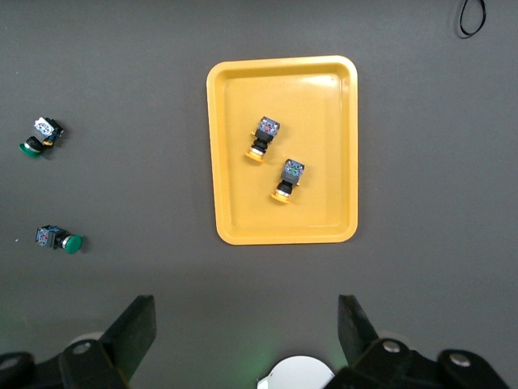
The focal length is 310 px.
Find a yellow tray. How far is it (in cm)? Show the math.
Location: (308, 93)
Edge pixels: (280, 59), (288, 243)
Size in pixels = sqrt((288 - 280)^2 + (243 - 59)^2) = 184 px
True size: about 33.1 cm
Distance from the camera = focal length * true size / size in pixels = 310 * 33.1 / 184 = 55.8 cm
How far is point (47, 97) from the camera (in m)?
0.61
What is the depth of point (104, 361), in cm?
9.8
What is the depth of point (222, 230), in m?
0.60
